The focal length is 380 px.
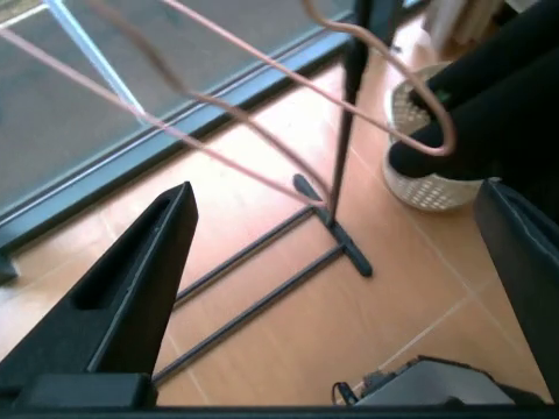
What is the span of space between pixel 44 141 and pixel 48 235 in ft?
1.080

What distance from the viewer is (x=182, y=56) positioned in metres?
1.091

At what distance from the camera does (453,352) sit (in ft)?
3.578

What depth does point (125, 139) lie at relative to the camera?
1.227 metres

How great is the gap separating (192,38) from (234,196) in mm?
479

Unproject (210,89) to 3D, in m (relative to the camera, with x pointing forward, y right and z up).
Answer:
(1.261, -0.225, 0.393)

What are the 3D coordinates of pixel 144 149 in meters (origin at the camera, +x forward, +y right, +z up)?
(1.244, -0.426, 0.191)

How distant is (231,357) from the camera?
1132mm

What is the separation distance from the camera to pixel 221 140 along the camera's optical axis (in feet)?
4.329

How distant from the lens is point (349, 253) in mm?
1178

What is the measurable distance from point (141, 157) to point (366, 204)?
735 mm

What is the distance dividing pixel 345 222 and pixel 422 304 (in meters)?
0.349

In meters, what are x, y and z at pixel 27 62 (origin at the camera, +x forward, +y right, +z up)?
(0.880, -0.554, 0.325)

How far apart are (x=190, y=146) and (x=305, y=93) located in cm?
44.4

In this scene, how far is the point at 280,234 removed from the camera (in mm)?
1231

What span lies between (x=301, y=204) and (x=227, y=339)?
475 millimetres

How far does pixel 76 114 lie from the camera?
1.058 metres

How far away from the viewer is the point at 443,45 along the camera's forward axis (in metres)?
1.353
